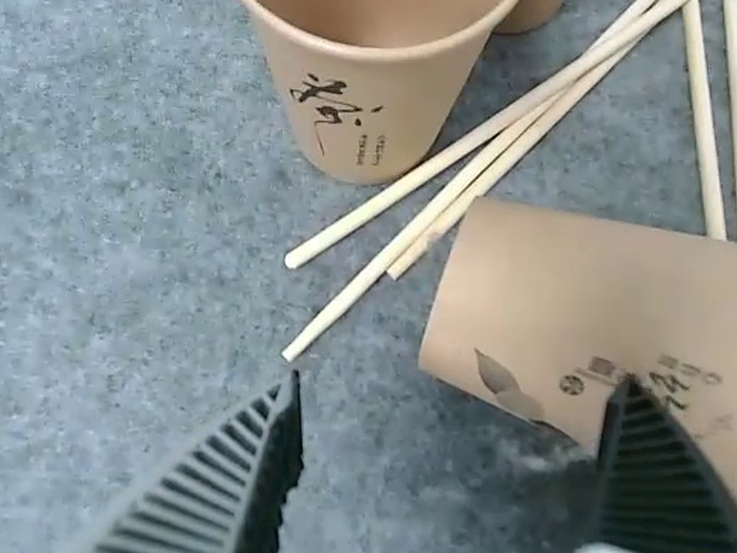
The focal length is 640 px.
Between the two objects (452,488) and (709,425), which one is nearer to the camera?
(709,425)

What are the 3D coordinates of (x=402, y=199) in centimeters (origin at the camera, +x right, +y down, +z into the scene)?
(1.1, -2.5, 21.1)

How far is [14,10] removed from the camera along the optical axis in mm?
216

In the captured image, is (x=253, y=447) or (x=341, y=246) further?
(x=341, y=246)

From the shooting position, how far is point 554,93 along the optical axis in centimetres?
21.9

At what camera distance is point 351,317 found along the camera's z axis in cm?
19.9

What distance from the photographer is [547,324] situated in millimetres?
150

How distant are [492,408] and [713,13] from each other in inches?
6.65

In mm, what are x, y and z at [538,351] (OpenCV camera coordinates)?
(40, 17, 151)

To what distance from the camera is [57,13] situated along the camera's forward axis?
0.712 feet

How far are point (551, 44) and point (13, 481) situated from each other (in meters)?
0.22

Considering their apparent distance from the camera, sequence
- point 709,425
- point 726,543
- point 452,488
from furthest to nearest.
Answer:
point 452,488 > point 709,425 > point 726,543

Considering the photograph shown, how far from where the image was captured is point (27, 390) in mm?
188

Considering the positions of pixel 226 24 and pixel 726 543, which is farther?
pixel 226 24

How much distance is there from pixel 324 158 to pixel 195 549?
0.448ft

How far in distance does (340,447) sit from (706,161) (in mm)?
152

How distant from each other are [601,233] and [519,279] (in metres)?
0.02

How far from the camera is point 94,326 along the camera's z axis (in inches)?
7.61

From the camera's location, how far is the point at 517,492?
18.9 centimetres

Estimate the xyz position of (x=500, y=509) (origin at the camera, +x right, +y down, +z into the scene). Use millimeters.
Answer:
(38, 67, 188)

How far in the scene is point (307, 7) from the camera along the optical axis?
203 millimetres

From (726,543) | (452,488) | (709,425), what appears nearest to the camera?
(726,543)

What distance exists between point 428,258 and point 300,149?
0.180 feet
